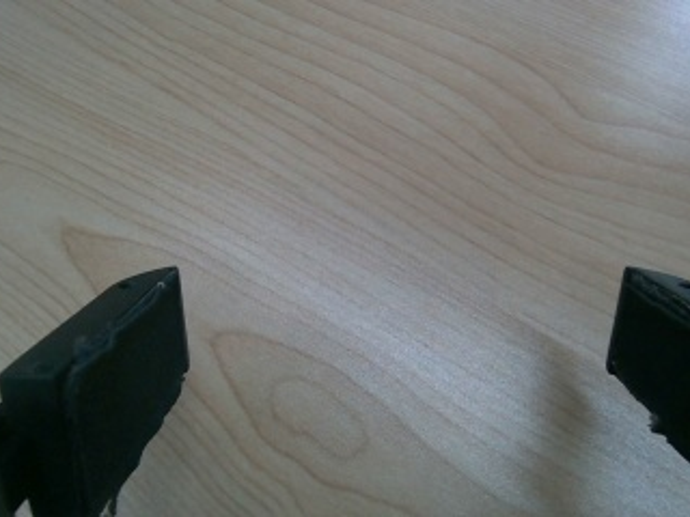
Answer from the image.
From the viewpoint of this photo, the spot at pixel (600, 350) is 11.2 centimeters away.
The distance from the camera to the spot at pixel (421, 184) is 13.7 centimeters.
From the viewpoint of this photo, the spot at pixel (596, 306) is 11.7 centimeters away.
distance from the spot at pixel (421, 184) to the spot at pixel (673, 334) is roughly 8.2 centimeters
The spot at pixel (673, 334) has a depth from the camera of 6.6 centimeters.
As the crow flies, the spot at pixel (201, 87) to the spot at pixel (600, 350) is 14.5 centimeters.
